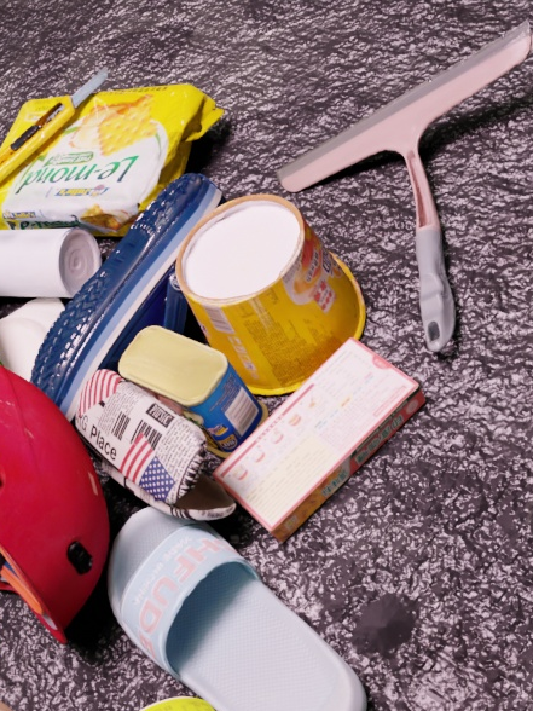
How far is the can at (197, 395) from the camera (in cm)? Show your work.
Edge pixels: (135, 335), (252, 432)
True size parallel to the image plane ≈ 12.2 cm
Size in pixels = √((252 - 135)² + (432 - 335)²) = 152 px
Focal length ≈ 1110 px
Distance from the camera = focal length · true size / size in pixels = 1110 · 12.2 / 152 = 89.1 cm
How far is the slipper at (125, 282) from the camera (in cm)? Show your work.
Edge pixels: (217, 188), (48, 396)
True size parallel to the image plane ≈ 23.2 cm
Size in pixels = √((217 - 48)² + (396 - 188)²) = 268 px
Distance from the camera = focal length · true size / size in pixels = 1110 · 23.2 / 268 = 96.1 cm
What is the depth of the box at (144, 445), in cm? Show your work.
Edge pixels: (76, 396), (235, 510)
True size parallel to the image plane ≈ 15.0 cm
Size in pixels = √((235 - 76)² + (510 - 396)²) = 196 px
Distance from the camera = focal length · true size / size in pixels = 1110 · 15.0 / 196 = 84.9 cm
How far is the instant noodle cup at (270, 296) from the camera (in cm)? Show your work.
Edge pixels: (205, 217), (326, 360)
True size parallel to the image plane ≈ 15.1 cm
Size in pixels = √((326 - 205)² + (360 - 217)²) = 187 px
Distance from the camera = focal length · true size / size in pixels = 1110 · 15.1 / 187 = 89.6 cm
